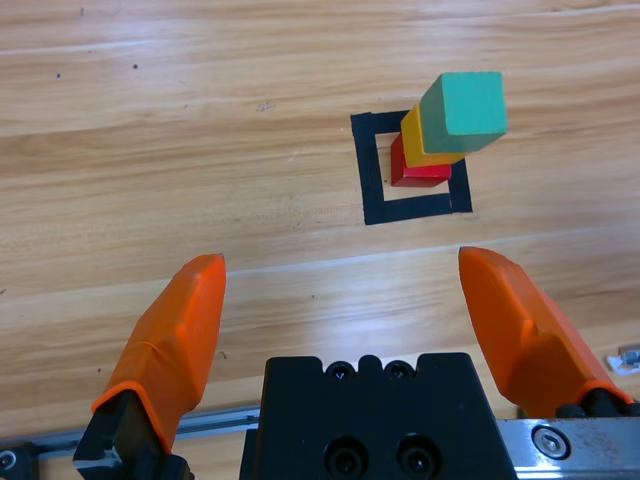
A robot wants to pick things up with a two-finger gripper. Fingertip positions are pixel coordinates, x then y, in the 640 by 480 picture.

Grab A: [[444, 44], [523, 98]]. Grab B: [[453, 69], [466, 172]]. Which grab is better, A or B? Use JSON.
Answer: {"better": "B", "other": "misses"}

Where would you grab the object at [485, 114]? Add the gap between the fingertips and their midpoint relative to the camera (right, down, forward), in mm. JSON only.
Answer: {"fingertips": [[392, 115], [513, 124]], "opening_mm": 87, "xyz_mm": [94, -86, 273]}

